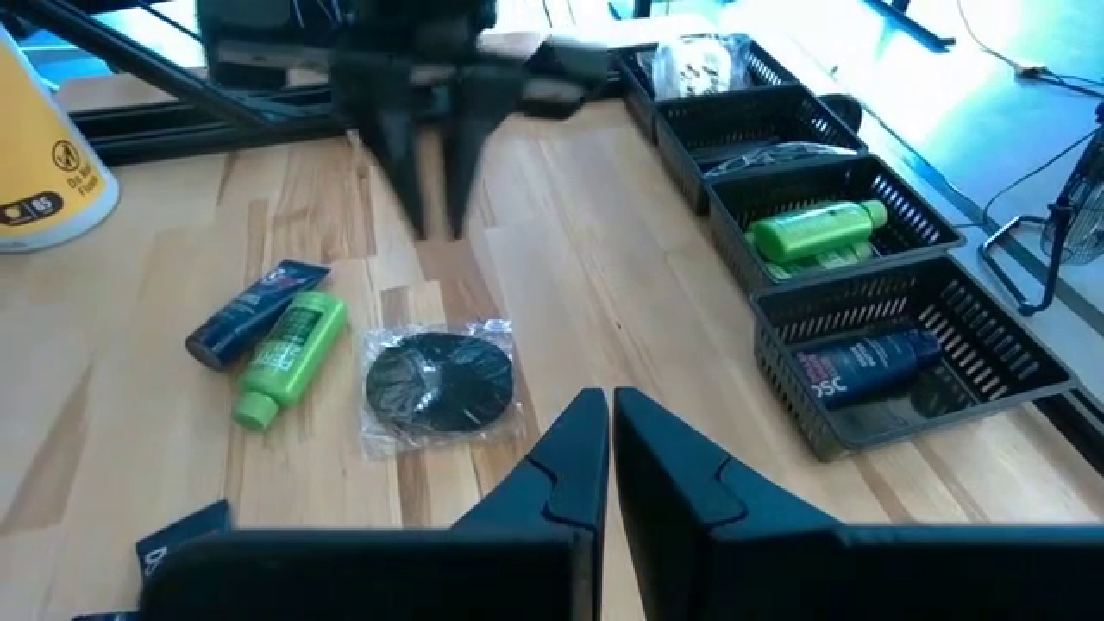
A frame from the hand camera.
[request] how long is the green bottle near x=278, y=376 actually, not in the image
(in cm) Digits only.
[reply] 10
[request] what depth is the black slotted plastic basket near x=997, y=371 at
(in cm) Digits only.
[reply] 35
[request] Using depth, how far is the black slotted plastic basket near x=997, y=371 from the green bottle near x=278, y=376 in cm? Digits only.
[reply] 45
